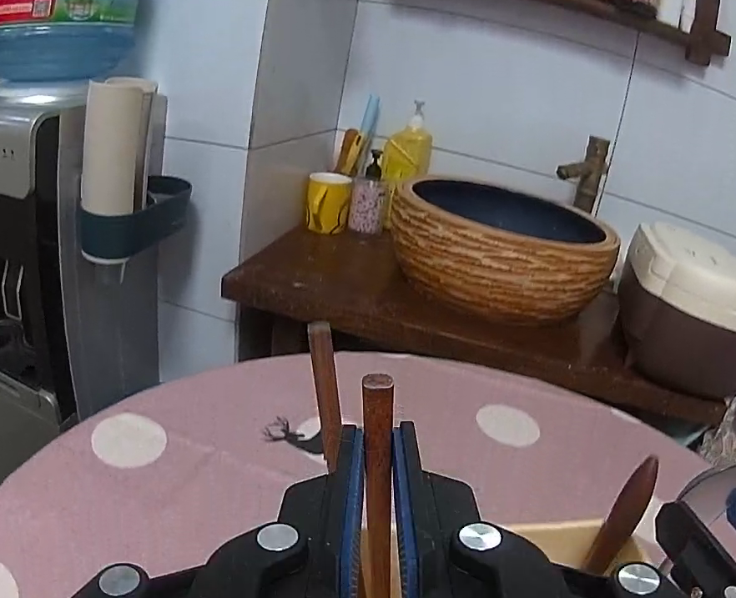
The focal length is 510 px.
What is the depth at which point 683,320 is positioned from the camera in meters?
0.58

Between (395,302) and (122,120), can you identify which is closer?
(122,120)

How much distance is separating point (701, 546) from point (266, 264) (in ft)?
2.47

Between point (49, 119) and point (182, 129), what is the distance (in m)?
0.27

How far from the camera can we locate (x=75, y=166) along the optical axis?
570 millimetres

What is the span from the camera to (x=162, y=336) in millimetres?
920

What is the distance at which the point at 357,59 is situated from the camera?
1022mm

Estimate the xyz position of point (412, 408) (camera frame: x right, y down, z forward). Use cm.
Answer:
(4.7, 11.4, 52.6)

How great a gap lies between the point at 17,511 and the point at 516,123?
1044mm

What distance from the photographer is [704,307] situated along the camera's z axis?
1.824 feet

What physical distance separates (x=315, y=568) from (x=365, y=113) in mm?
1031

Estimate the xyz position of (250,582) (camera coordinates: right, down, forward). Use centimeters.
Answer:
(-1.8, 4.3, 6.8)

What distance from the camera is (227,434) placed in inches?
17.42

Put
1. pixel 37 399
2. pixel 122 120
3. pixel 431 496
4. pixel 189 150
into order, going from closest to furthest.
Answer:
pixel 431 496 < pixel 122 120 < pixel 37 399 < pixel 189 150

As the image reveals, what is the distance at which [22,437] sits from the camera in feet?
2.32

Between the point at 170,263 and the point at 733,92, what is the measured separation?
1187 millimetres

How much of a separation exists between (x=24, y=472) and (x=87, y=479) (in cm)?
6.0

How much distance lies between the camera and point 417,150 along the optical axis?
1002 mm

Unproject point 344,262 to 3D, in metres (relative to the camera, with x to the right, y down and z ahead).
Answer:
(-0.041, -0.063, 0.872)

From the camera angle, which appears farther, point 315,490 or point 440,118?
point 440,118

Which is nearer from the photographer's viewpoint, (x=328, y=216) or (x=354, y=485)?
(x=354, y=485)

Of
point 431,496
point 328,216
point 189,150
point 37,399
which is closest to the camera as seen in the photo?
point 431,496

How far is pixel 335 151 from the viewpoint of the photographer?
1109 millimetres
